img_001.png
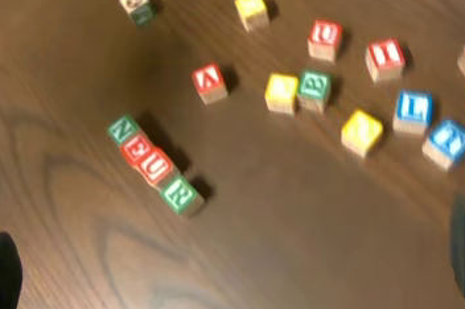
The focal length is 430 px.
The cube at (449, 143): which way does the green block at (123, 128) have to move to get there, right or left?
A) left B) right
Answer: B)
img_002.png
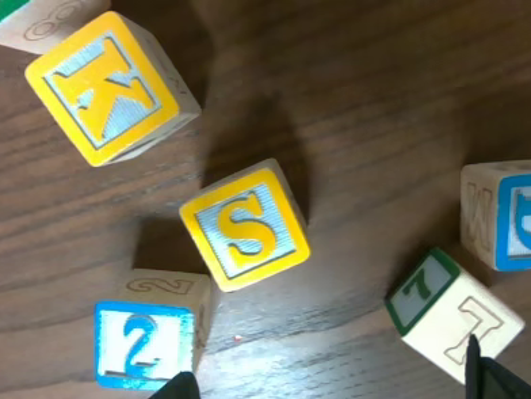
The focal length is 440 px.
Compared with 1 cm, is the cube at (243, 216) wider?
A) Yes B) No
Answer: A)
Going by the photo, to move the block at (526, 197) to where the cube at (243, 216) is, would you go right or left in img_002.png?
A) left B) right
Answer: A)
